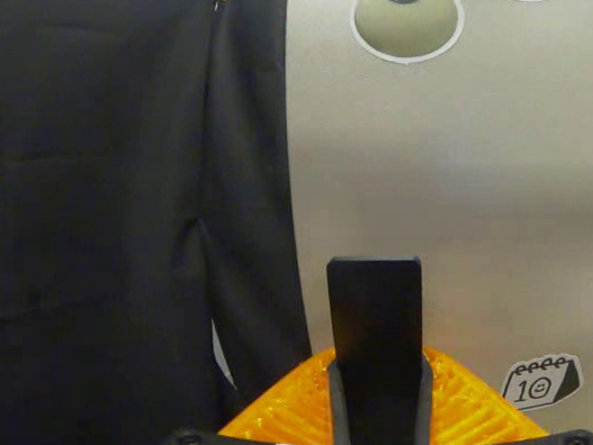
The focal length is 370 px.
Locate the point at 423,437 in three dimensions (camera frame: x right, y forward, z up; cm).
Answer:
(2.9, 7.5, -6.6)

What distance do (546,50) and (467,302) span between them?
5.10 inches

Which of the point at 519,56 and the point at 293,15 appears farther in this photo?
the point at 293,15

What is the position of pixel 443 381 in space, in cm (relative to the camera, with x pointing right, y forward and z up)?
(4.6, 10.4, -6.2)

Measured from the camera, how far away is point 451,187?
131 mm

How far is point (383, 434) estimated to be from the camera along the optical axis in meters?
0.12

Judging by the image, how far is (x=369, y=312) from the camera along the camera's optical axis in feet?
0.38

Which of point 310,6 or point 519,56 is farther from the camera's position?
point 310,6

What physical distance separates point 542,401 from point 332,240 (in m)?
0.14

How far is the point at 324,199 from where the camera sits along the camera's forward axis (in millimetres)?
154

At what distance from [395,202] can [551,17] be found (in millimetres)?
121

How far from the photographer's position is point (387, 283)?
0.370 feet

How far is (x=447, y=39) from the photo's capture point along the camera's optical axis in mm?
123

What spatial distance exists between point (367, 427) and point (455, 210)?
107 millimetres

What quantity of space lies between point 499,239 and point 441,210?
28 millimetres

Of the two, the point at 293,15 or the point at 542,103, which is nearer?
the point at 542,103

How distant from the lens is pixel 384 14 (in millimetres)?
131

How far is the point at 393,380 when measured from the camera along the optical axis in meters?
0.12

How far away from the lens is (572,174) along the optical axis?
11.2cm

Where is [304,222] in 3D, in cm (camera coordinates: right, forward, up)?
(0.3, 15.9, 0.0)

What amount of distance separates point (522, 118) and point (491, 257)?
2.61 inches
